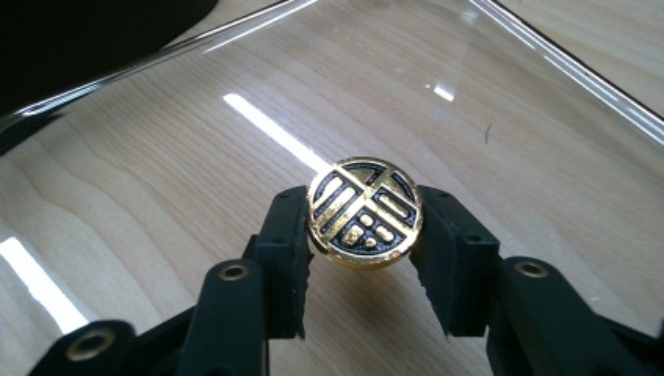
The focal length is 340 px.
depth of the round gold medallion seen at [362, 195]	94 mm.
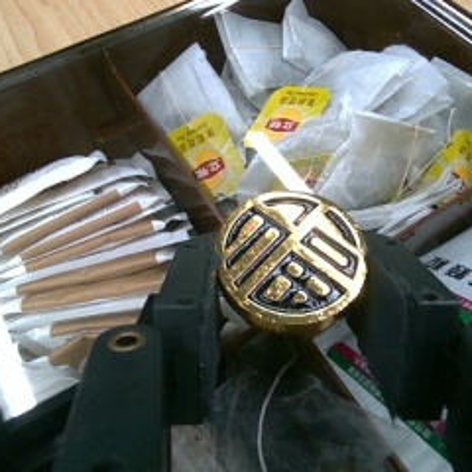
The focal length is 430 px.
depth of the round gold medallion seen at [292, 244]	94 mm.
